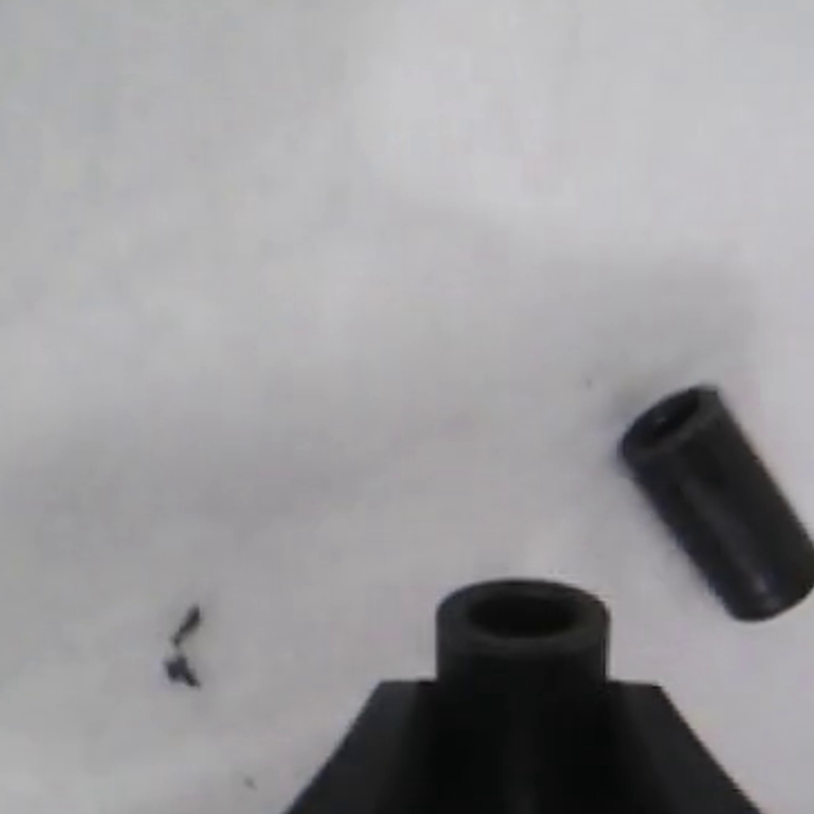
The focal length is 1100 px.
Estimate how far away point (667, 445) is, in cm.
19.5
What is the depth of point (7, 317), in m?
0.155
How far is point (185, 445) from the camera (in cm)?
16.8
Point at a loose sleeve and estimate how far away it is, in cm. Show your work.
Position in the image: (720, 498)
Endpoints: (655, 403), (787, 609)
Size in pixels = √((787 − 655)² + (609 − 403)²) = 245 px
Actual size ≈ 4.4 cm
Distance from the camera = focal length × actual size / size in pixels = 1100 × 4.4 / 245 = 19.8 cm
